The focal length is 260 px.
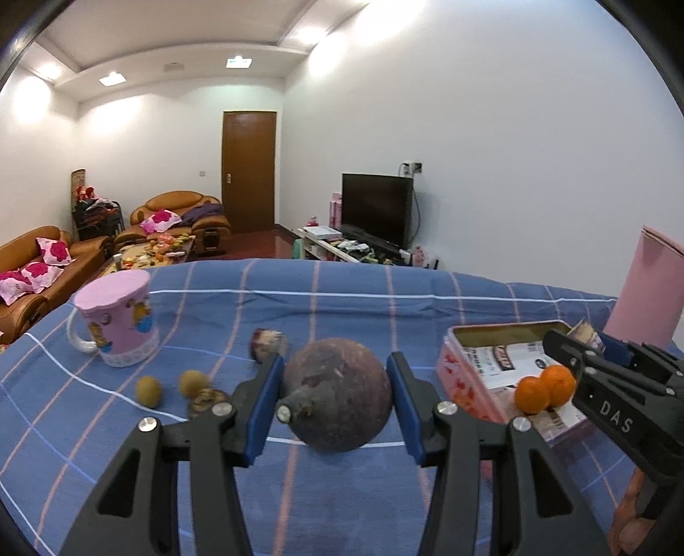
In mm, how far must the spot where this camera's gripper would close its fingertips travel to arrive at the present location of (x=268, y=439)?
99

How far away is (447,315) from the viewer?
0.293m

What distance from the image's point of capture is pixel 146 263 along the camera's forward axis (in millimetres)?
1444

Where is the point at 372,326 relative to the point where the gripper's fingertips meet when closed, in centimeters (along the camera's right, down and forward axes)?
(4.3, 0.4, 16.0)

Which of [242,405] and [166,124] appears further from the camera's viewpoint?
[166,124]

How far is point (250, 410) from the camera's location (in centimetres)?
7.2

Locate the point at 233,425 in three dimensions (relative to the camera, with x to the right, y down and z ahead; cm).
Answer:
(-3.0, 4.0, 6.7)

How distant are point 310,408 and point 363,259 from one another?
154.3 centimetres

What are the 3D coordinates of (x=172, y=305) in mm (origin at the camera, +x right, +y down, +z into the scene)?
(-220, 17, 310)

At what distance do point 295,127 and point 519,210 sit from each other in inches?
130.35

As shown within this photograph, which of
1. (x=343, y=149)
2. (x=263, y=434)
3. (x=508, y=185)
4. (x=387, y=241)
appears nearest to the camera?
(x=263, y=434)

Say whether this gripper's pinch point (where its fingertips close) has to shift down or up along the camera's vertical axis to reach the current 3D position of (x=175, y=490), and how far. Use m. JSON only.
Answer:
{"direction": "down", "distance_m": 0.023}

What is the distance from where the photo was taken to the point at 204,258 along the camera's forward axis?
9.586 ft

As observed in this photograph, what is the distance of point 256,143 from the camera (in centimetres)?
367.0

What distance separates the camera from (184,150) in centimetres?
313.9

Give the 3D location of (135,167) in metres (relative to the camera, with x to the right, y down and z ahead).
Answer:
(-3.042, -1.923, 2.812)

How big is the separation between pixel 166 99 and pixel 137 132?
0.700 m

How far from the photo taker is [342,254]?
1768 mm

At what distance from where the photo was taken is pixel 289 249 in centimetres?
345.1

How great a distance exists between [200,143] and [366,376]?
14.563ft

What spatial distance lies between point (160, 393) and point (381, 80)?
2.295 metres

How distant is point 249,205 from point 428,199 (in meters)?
3.372

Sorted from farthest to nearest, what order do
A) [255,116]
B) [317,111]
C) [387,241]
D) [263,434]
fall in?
1. [255,116]
2. [317,111]
3. [387,241]
4. [263,434]

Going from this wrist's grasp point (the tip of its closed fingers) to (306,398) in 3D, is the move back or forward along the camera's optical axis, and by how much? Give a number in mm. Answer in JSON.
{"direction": "back", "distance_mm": 45}

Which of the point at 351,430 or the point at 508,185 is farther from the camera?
the point at 508,185

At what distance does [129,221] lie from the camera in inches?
111.26
